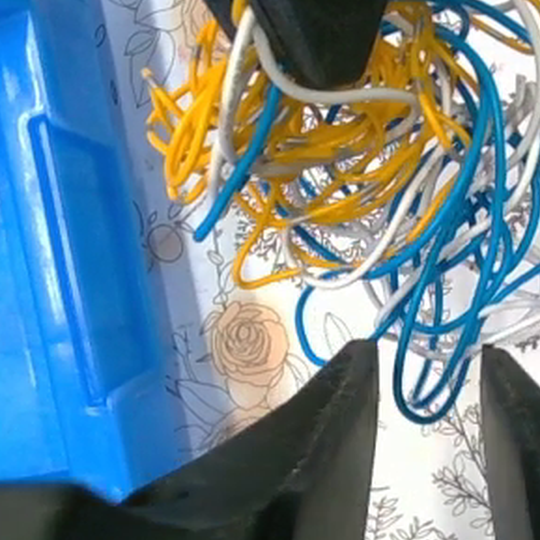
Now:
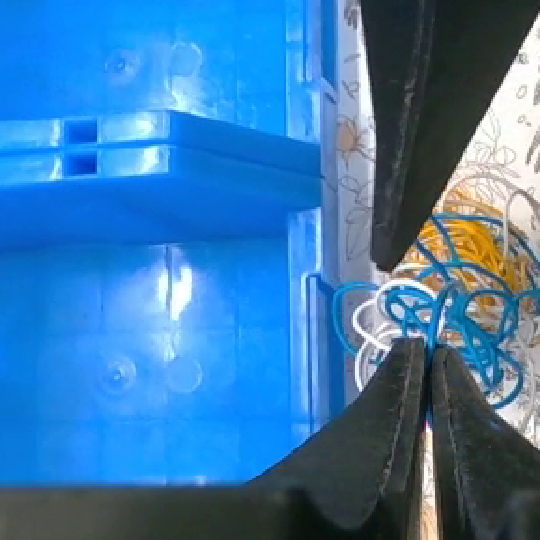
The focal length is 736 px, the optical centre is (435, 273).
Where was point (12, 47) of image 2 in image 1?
out of view
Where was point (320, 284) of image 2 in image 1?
[57, 133]
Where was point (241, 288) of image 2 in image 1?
out of view
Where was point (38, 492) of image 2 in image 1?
on the gripper
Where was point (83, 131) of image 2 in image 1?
out of view
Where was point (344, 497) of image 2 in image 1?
on the gripper
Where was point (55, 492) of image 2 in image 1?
on the gripper
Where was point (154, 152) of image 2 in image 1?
out of view
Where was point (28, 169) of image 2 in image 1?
out of view
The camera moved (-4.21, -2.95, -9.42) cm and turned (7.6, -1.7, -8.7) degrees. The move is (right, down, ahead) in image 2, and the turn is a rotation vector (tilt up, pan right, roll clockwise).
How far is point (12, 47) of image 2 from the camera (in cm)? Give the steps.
Same point in image 1: out of view, so can't triangulate
Depth ≈ 36.7 cm
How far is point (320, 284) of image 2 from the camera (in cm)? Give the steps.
Same point in image 1: (57, 133)
Lens distortion: small
Without the rotation = (57, 133) rotated by (-7.6, 1.7, 8.7) degrees = (109, 181)
Disparity in x = 109 − 320 = -211 px
Pixels from centre = 109 − 435 = -326 px
Depth = (focal length × move right − pixels from centre × move ahead) / disparity = (736 × (-4.21) − (-326) × (-9.42)) / (-211) = (-3098.56 − 3070.92) / (-211) = -6169.48 / (-211) = 29.2 cm
